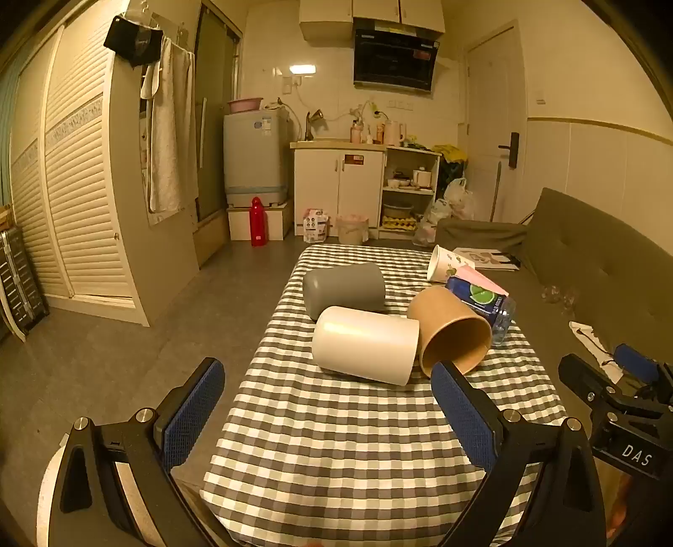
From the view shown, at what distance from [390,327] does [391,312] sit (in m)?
0.144

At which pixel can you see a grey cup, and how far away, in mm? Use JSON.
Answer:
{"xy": [344, 289], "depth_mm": 327}

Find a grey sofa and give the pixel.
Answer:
(589, 274)

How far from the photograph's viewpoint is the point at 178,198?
111.9 centimetres

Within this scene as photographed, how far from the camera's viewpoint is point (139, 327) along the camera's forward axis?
1.037m

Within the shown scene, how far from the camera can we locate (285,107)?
1928mm

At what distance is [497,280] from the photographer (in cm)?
90.2

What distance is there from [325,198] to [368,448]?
1990 mm

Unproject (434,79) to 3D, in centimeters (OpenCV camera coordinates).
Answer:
(101.8, -195.5, 166.7)

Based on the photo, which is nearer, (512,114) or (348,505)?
(348,505)

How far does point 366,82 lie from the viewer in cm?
171.6

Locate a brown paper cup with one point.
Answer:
(452, 330)

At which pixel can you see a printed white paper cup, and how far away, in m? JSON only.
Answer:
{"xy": [442, 263], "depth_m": 0.428}

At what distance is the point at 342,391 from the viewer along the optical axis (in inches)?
9.90

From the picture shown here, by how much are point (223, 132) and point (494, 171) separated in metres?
2.128

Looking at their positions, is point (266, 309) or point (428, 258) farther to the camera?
point (266, 309)

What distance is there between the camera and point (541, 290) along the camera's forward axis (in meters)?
0.834

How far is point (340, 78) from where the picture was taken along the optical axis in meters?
1.768

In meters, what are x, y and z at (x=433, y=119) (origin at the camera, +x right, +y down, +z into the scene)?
(1.006, -1.578, 1.881)

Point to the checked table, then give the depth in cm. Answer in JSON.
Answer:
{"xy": [337, 442], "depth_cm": 19.8}

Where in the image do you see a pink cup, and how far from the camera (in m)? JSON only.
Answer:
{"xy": [482, 280], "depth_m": 0.358}

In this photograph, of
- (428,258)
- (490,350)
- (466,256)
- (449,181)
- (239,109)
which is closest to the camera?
(490,350)

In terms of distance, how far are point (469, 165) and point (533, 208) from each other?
961mm
